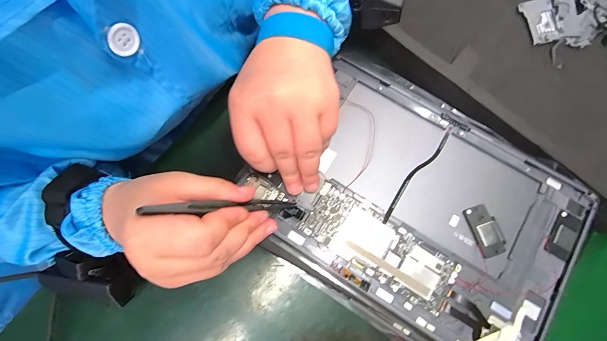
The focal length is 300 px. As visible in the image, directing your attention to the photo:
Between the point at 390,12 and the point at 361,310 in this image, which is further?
the point at 361,310

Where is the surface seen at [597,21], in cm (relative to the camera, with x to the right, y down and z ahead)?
(31.1, -15.8, 32.0)

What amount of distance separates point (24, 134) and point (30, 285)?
1.411ft

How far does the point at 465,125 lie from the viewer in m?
0.261

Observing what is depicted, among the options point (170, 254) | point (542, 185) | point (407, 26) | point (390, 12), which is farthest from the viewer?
point (407, 26)

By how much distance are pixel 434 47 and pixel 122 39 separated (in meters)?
0.268

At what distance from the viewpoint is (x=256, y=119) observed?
20.2 cm

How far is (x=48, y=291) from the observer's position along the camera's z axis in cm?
26.0

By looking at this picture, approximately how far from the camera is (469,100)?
0.933 feet

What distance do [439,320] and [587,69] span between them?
30.5 centimetres

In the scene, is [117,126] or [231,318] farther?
[231,318]

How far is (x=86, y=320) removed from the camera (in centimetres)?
26.6

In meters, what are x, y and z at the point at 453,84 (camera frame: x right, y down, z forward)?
(0.142, -0.082, 0.287)

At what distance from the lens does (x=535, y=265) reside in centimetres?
23.6

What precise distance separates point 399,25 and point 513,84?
13.1 centimetres

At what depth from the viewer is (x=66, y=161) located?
246 mm

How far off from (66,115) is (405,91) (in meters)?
0.264

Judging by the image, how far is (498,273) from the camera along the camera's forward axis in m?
0.236

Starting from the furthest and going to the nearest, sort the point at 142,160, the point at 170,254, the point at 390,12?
the point at 142,160 > the point at 390,12 > the point at 170,254

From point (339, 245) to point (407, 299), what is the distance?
6.5 centimetres

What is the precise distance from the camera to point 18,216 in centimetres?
22.8

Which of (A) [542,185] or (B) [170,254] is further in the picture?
(A) [542,185]

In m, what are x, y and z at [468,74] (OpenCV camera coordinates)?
(0.160, -0.093, 0.293)
